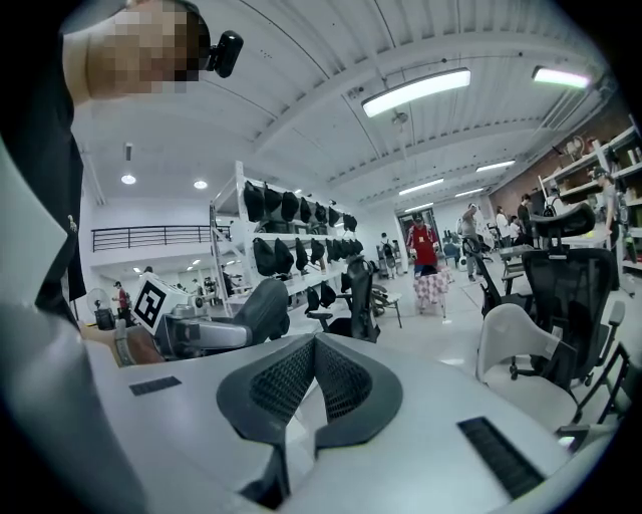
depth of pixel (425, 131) 1.79 m
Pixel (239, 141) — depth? 1.56 m
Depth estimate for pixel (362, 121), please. 1.65 m
